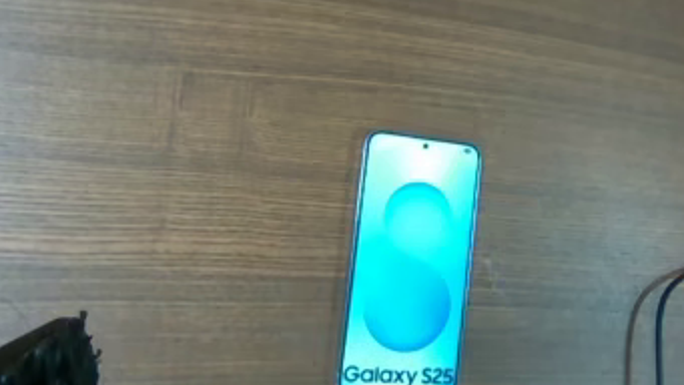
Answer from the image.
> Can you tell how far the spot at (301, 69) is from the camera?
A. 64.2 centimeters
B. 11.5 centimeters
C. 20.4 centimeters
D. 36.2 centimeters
D. 36.2 centimeters
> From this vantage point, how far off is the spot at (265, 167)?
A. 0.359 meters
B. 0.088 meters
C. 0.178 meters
A. 0.359 meters
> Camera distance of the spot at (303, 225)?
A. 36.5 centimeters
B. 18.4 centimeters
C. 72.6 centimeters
A. 36.5 centimeters
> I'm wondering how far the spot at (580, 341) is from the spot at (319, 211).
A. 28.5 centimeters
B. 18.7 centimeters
B. 18.7 centimeters
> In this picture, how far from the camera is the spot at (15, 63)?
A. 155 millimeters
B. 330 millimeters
B. 330 millimeters
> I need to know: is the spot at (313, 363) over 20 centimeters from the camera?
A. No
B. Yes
B. Yes
